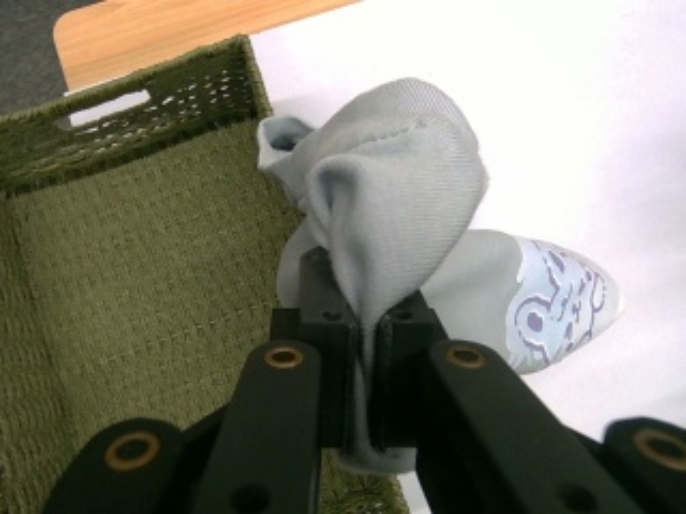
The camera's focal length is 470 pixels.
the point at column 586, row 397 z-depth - 17.9 inches
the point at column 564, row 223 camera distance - 18.5 inches
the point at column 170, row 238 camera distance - 16.4 inches
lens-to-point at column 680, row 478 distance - 2.2 inches
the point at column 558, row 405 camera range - 17.7 inches
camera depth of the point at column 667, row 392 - 18.2 inches
